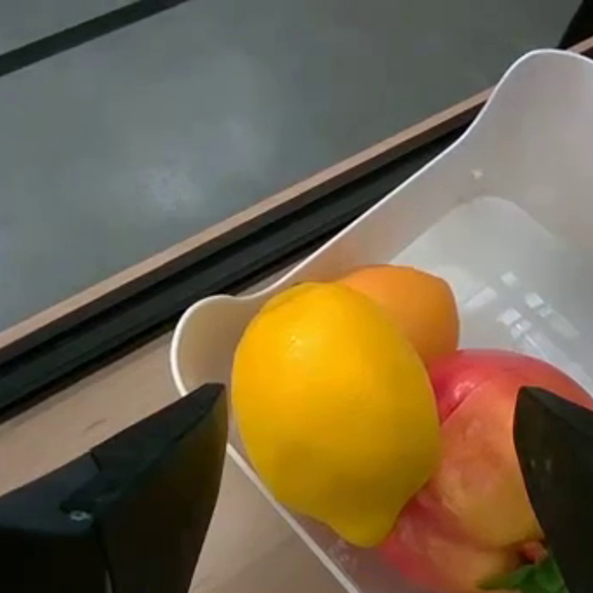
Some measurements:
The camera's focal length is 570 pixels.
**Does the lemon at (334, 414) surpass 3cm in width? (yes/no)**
Yes.

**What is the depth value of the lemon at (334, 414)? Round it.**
13cm.

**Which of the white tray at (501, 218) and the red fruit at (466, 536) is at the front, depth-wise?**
The red fruit.

